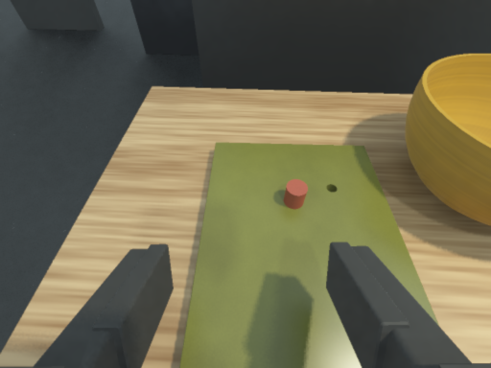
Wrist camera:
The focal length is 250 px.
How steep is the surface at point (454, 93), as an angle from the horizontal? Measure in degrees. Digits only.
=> 72
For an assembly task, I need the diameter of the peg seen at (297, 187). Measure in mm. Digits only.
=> 14
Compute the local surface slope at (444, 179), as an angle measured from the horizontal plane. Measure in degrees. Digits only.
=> 68
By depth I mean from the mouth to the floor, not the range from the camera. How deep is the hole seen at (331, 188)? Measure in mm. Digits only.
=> 8
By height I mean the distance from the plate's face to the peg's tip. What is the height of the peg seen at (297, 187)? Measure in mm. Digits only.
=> 15
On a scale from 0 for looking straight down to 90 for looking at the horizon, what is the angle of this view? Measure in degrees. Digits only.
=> 40
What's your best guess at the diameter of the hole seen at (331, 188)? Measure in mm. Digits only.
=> 8
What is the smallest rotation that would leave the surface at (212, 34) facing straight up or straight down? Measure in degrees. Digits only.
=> 90
